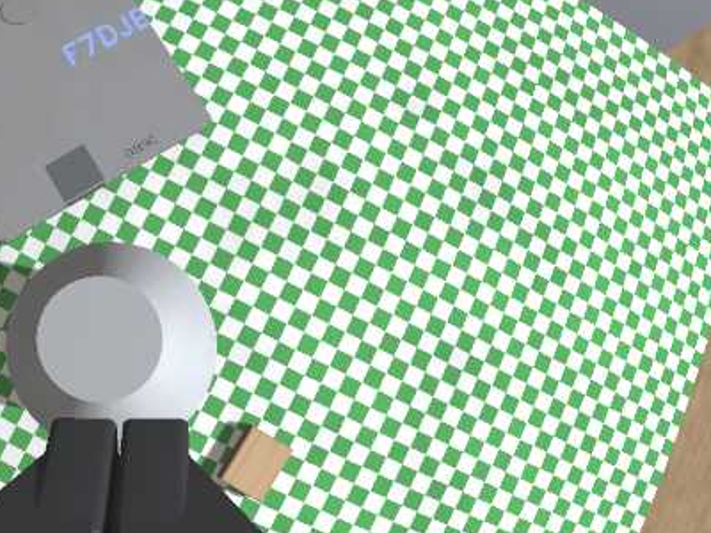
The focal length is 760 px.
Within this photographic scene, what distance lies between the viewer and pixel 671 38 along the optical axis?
0.697 meters

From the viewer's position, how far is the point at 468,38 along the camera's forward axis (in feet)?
1.460

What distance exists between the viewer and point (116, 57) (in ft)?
1.221

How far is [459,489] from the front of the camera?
1.328ft

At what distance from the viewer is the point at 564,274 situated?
440 millimetres
